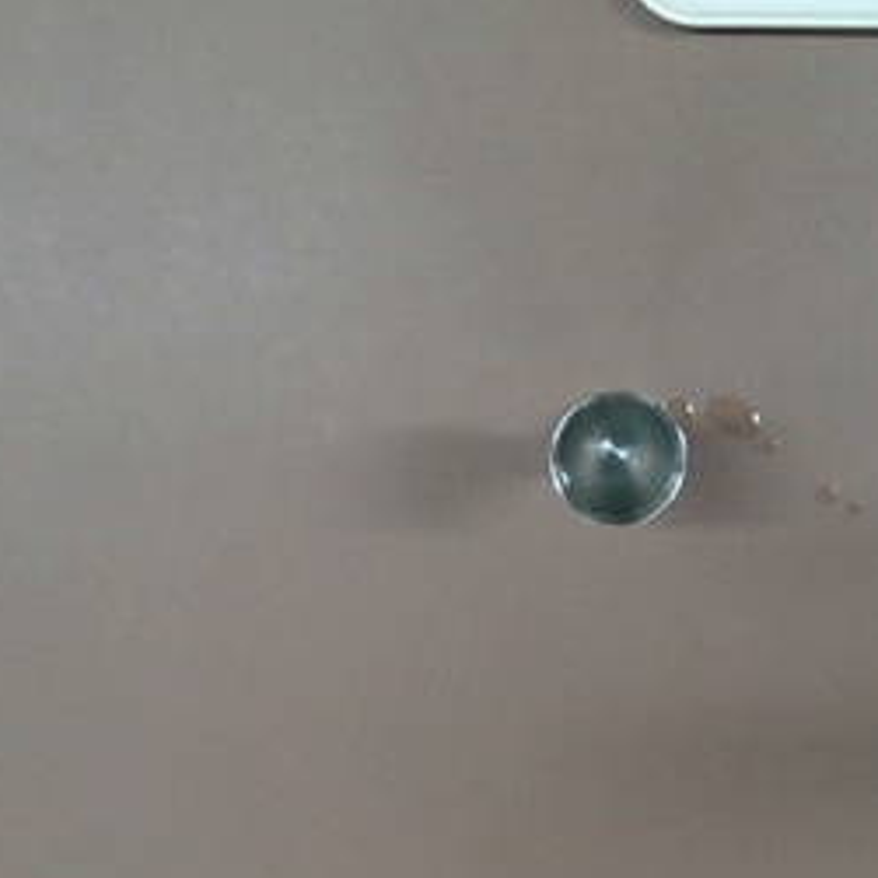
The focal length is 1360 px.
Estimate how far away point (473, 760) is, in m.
0.616
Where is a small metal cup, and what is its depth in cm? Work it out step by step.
Location: (617, 456)
Opposite edges: (550, 459), (687, 459)
Apparent size = 687 - 550 = 137 px
True size: about 4.8 cm
Distance = focal length * true size / apparent size = 1360 * 4.8 / 137 = 47.6 cm
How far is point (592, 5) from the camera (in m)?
0.555
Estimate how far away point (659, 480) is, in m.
0.482
